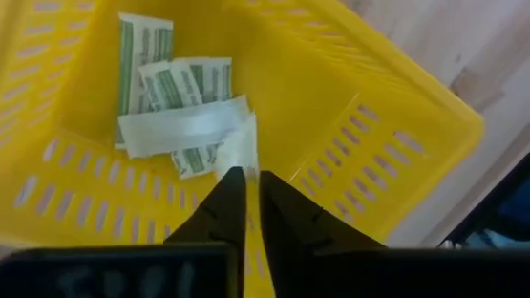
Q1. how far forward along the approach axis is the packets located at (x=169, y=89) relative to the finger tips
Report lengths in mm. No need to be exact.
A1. 33 millimeters

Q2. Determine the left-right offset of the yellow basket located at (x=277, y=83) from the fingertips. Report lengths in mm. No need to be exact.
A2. 13 millimeters right

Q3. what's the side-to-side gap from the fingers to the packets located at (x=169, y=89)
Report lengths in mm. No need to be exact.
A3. 35 millimeters left

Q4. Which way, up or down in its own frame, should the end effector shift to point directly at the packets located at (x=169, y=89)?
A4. up

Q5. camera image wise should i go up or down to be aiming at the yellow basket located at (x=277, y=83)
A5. up

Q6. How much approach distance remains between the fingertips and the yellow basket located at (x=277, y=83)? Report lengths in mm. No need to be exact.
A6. 48 millimeters

